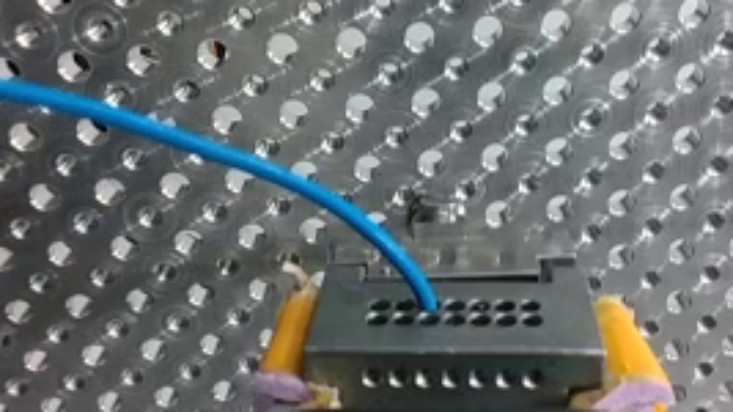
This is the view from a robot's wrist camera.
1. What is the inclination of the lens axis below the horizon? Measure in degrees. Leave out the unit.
64
